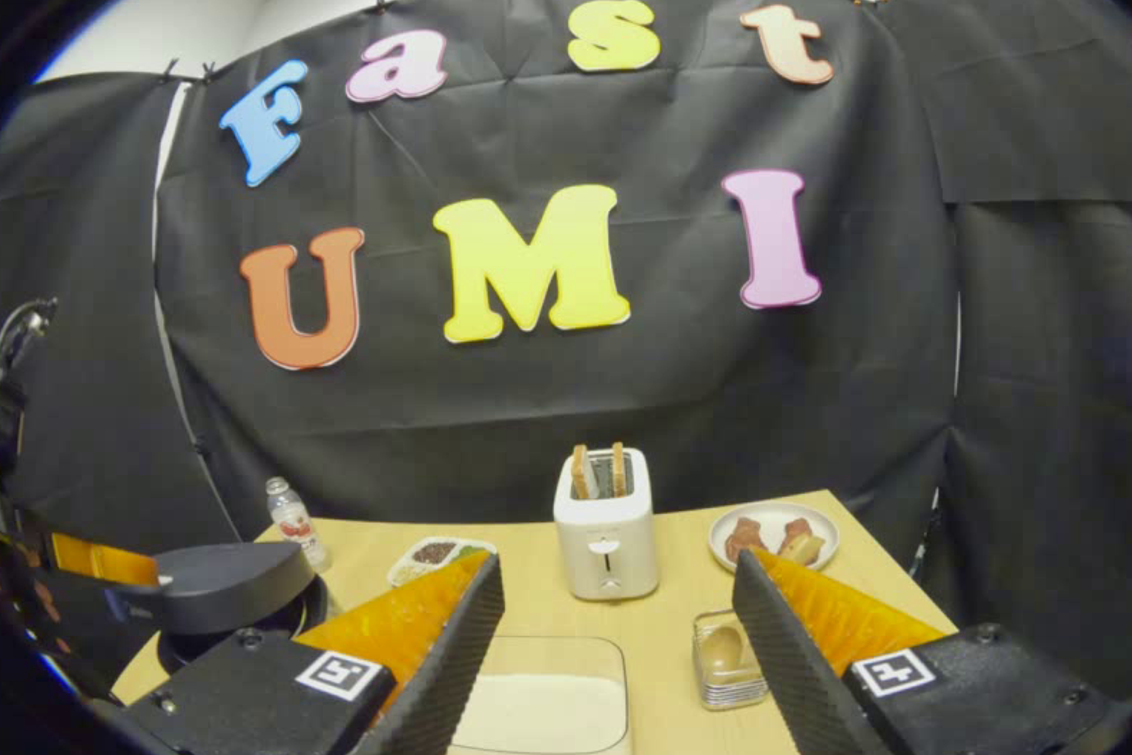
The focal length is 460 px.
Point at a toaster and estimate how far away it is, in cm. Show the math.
Pixel: (607, 538)
Edges: (557, 529), (651, 520)
Span in the image = √((651 − 557)² + (529 − 520)²) = 94 px
True span ≈ 11.7 cm
Depth = focal length × true span ÷ span in the image = 460 × 11.7 ÷ 94 = 57.3 cm
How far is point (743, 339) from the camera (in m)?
0.854
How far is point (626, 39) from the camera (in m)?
0.737
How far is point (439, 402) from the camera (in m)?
0.859
